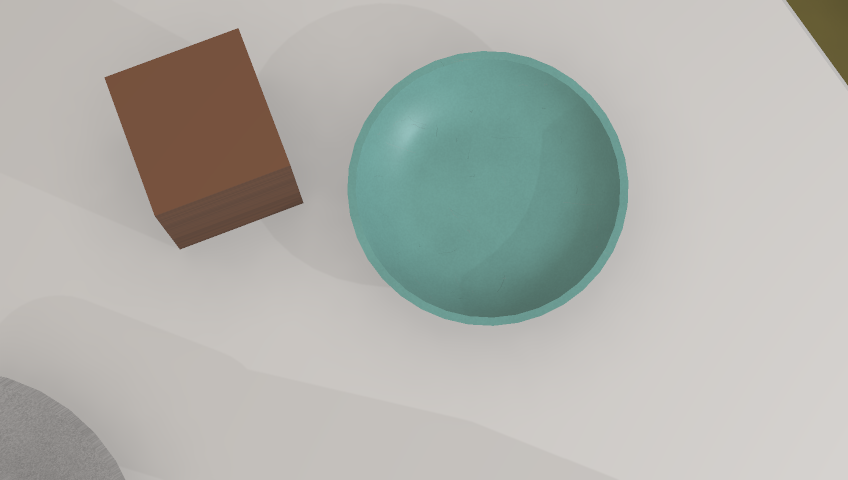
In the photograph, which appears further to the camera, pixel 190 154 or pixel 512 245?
pixel 512 245

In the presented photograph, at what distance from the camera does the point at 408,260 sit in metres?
0.680

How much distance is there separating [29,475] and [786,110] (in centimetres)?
30.9

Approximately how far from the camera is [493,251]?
2.250 feet

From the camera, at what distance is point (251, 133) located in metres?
0.635

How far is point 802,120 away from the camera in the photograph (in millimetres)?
698

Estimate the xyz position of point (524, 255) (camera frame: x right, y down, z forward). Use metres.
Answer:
(0.037, 0.006, 0.685)

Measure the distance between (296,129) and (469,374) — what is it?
113 mm

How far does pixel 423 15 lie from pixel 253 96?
0.321 ft

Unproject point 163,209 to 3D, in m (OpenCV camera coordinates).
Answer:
(-0.088, -0.010, 0.630)

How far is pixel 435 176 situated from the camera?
2.268 feet

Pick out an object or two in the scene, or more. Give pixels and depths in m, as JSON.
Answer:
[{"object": "block", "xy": [204, 139], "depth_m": 0.634}]

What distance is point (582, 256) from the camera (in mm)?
677

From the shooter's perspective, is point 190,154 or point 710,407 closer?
point 190,154

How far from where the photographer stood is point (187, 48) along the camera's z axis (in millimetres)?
640

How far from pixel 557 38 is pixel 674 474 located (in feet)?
0.553

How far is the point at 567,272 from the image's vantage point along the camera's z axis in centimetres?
67.6
